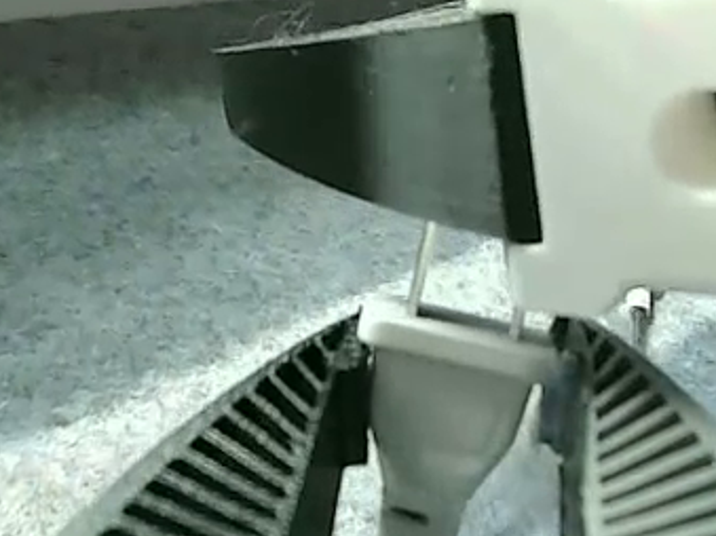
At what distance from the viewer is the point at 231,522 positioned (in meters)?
0.09

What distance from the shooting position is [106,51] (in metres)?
0.56

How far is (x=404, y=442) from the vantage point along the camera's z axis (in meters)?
0.13

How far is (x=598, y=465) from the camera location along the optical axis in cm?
9.8

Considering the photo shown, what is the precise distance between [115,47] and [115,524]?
0.51m

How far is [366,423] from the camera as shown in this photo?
4.95 inches

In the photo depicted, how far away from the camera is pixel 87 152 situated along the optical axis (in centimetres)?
46.4

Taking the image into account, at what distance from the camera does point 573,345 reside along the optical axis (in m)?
0.12

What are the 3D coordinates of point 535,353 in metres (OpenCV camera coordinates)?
(0.023, 0.011, 0.122)

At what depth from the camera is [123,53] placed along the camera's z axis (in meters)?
0.56

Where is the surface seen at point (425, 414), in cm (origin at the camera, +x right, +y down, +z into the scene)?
(0.9, 1.9, 12.6)

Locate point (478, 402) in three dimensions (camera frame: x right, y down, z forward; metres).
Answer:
(0.016, 0.017, 0.124)

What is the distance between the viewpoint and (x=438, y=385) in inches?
4.89
